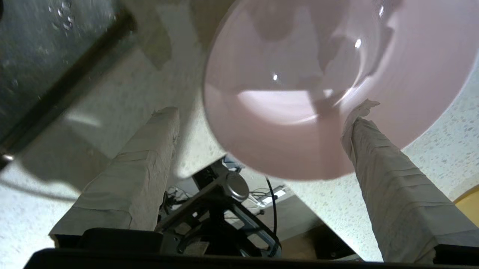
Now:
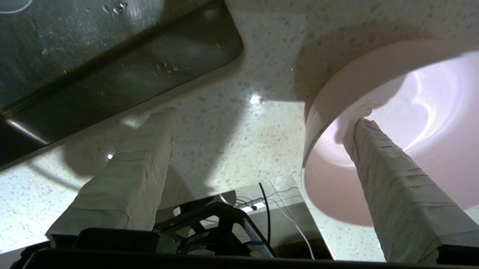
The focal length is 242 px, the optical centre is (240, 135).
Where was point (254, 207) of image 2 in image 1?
[274, 196]
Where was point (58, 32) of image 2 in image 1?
[21, 60]
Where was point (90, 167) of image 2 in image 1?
[48, 178]
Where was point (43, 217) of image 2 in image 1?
[29, 237]
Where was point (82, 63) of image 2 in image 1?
[52, 85]
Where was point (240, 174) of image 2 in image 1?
[193, 155]
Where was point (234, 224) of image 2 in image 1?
[225, 211]
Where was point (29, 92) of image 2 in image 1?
[13, 124]
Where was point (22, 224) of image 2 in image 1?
[14, 248]
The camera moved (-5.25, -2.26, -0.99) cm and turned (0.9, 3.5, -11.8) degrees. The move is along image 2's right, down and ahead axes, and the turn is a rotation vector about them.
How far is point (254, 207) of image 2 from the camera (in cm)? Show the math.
Match in image 1: (274, 196)
Lens distortion: small
Corrected for the turn = (274, 196) rotated by (-0.9, -3.5, 11.8) degrees = (246, 204)
Parallax in x = 246 - 254 = -8 px, too small to triangulate
Depth by eye ~ 152.8 cm
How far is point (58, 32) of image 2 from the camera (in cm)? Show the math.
Match in image 1: (21, 60)
Lens distortion: small
Corrected for the turn = (21, 60) rotated by (-0.9, -3.5, 11.8) degrees = (15, 13)
Parallax in x = 15 - 58 = -43 px
Pixels from centre = 15 - 240 = -225 px
Depth = (focal length * move right - pixels from centre * move ahead) / parallax = (242 * (-5.25) - (-225) * (-0.99)) / (-43) = (-1270.5 - 222.75) / (-43) = -1493.25 / (-43) = 34.7 cm
